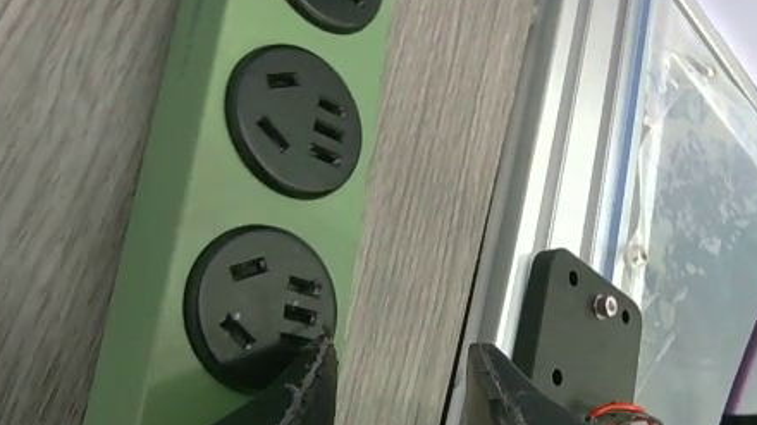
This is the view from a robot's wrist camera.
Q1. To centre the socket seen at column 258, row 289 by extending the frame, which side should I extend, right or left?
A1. left

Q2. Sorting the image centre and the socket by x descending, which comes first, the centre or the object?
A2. the centre

